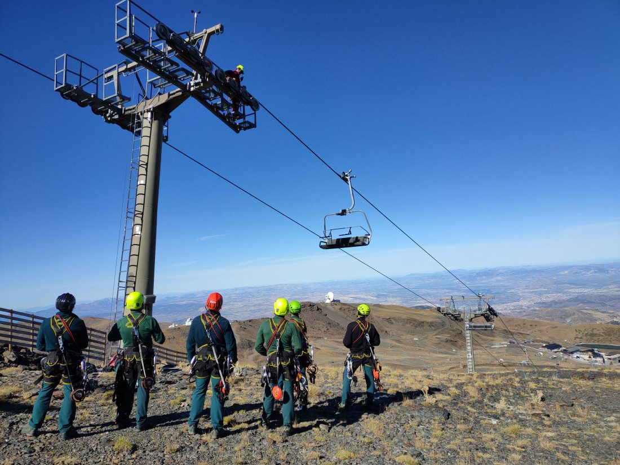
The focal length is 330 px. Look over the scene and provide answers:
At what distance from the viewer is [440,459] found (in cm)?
610

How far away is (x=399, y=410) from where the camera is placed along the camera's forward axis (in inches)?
346

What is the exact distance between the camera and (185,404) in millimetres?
8625

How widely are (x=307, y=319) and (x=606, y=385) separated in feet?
174

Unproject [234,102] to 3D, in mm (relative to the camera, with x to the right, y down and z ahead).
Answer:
(-3126, -5386, 13875)

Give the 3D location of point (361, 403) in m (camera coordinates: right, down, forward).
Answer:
(1.43, 4.74, 9.23)

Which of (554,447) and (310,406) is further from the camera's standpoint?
(310,406)

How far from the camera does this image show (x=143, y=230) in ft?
41.3

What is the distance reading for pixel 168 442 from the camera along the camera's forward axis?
6.19 meters

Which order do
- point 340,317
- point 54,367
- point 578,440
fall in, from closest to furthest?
point 54,367, point 578,440, point 340,317

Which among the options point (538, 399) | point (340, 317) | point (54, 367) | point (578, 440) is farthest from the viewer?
point (340, 317)

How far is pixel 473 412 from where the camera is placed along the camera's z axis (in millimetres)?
8961

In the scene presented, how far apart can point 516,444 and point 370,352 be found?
3436mm

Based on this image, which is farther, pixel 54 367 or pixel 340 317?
pixel 340 317

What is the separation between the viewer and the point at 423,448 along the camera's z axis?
21.4ft

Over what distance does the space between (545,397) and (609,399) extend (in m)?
1.75

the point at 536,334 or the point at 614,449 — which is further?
the point at 536,334

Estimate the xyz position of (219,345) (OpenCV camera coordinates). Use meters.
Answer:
(-1.77, 2.20, 6.52)

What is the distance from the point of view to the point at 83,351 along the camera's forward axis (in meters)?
17.8

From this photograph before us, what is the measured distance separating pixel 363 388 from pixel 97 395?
7.83 m

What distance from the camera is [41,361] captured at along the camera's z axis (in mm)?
6059

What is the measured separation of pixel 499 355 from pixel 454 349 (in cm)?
945

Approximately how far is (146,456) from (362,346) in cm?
508
